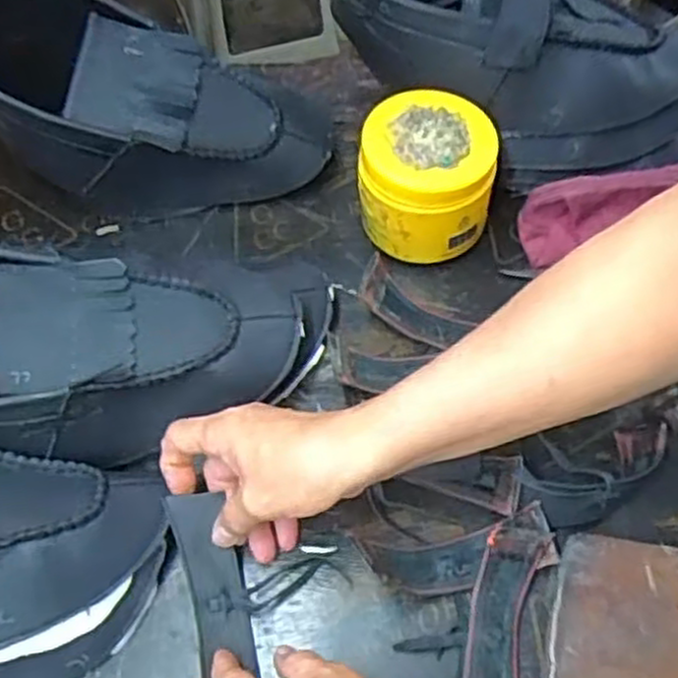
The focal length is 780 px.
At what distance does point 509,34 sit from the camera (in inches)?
21.09

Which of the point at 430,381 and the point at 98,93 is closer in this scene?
the point at 430,381

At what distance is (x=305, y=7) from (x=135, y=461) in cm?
164.7

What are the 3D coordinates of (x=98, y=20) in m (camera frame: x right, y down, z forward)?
(-0.170, -0.227, 0.564)

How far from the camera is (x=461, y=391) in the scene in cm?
39.4

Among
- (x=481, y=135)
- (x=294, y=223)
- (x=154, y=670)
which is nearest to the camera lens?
(x=154, y=670)

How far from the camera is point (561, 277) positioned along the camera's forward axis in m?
0.39

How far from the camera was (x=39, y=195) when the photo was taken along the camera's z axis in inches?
25.38

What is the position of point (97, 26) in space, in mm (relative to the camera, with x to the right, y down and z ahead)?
(-169, -220, 559)

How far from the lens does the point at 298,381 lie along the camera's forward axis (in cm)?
54.1

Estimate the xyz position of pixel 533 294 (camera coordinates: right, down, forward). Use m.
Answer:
(0.100, -0.023, 0.399)

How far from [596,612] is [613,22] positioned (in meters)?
0.42

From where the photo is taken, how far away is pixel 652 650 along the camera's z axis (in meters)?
0.43

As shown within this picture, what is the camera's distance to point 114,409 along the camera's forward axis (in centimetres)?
47.8

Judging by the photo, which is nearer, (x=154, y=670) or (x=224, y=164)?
(x=154, y=670)

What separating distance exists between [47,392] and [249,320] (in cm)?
12.8

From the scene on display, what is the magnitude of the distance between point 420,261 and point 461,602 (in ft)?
0.79

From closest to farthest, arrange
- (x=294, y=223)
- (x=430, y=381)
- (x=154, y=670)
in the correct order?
(x=430, y=381)
(x=154, y=670)
(x=294, y=223)

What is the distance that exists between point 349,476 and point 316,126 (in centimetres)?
30.7

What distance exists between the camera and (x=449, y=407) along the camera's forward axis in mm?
396

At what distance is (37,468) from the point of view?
18.54 inches

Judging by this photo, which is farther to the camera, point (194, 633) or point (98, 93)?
point (98, 93)

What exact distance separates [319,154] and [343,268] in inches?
3.60
